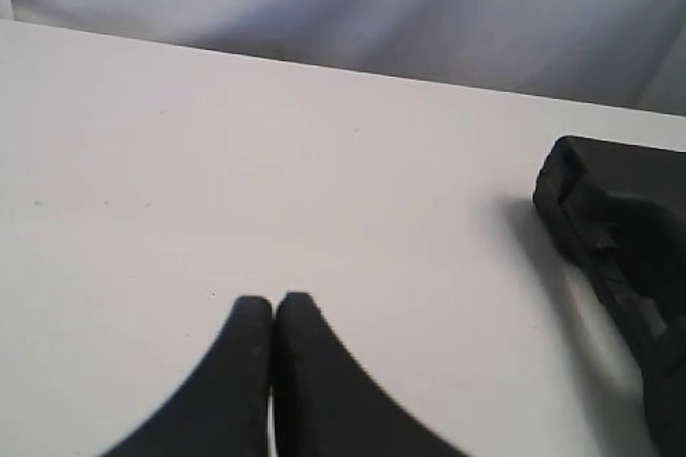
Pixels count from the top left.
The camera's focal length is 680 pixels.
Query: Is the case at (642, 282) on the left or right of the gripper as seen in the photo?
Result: right
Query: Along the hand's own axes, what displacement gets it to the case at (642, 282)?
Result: Right: 8.7 inches / down: 4.9 inches / forward: 10.5 inches.
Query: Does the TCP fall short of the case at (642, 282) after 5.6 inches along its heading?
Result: Yes.
